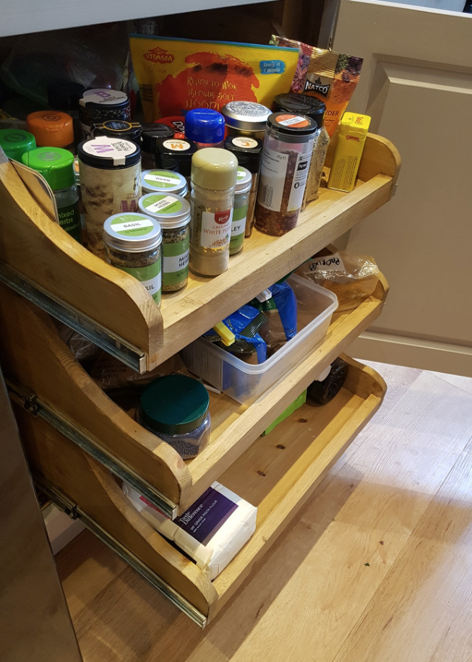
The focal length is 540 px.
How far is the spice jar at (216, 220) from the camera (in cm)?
64.2
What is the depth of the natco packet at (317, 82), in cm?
85.5
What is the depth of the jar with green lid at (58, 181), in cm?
61.9
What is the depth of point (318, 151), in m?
0.829
